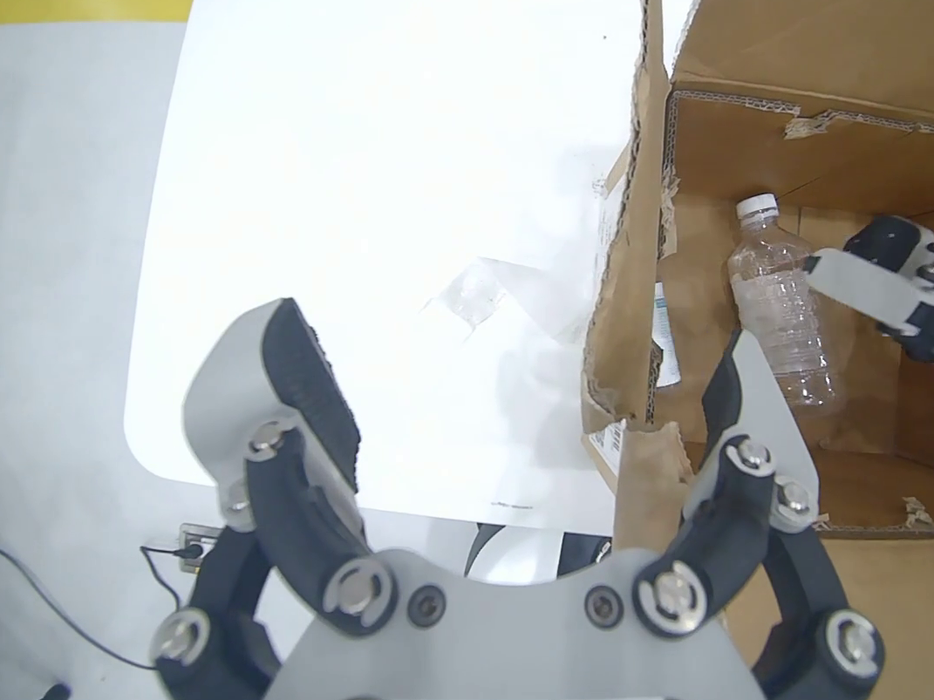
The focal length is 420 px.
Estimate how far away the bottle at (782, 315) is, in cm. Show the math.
Physical size: about 18.6 cm
Edges: (756, 196), (803, 412)
Size in the image = sqrt((803 - 756)^2 + (412 - 196)^2) = 221 px
Distance from the camera = focal length * physical size / size in the image = 420 * 18.6 / 221 = 35.3 cm
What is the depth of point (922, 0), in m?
0.149
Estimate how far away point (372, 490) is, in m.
0.365
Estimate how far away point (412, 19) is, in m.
0.375
